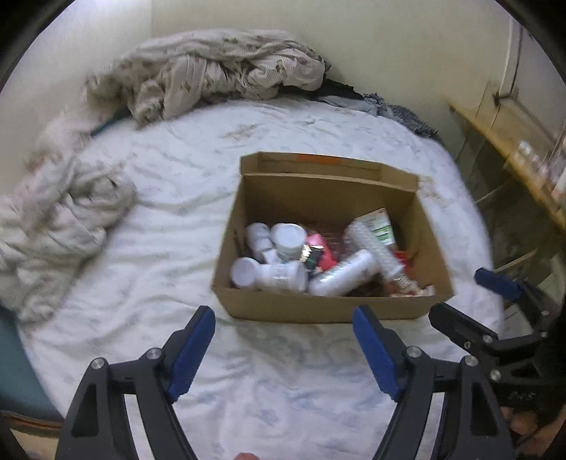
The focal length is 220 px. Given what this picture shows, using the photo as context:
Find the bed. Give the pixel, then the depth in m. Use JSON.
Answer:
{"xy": [169, 248], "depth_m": 0.340}

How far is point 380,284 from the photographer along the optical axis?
296mm

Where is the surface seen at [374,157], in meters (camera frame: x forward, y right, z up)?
(0.537, 0.252, 0.255)

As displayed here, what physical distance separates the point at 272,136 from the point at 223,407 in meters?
0.656

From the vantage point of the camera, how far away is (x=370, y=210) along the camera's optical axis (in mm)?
341

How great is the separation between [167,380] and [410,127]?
1047 millimetres

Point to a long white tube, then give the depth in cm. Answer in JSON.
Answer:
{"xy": [341, 274], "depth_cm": 26.0}

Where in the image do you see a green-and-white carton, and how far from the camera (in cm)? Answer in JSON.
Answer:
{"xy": [379, 228], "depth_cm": 31.5}

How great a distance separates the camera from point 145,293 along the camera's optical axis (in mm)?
284

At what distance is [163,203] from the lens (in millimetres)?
401

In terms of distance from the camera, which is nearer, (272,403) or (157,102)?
(272,403)

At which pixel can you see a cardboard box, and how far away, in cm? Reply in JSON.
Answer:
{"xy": [329, 308], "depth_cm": 22.2}

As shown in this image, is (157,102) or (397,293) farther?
(157,102)

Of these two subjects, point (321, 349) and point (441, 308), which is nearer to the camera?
point (441, 308)

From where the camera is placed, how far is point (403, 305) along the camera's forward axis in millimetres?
213

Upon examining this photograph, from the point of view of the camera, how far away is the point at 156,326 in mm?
254

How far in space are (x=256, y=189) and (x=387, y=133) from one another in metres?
0.653

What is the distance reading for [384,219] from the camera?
317 millimetres

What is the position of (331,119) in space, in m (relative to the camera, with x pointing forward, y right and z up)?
(0.705, 0.177, 0.486)

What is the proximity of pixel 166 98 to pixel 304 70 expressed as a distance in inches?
23.75

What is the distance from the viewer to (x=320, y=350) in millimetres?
256
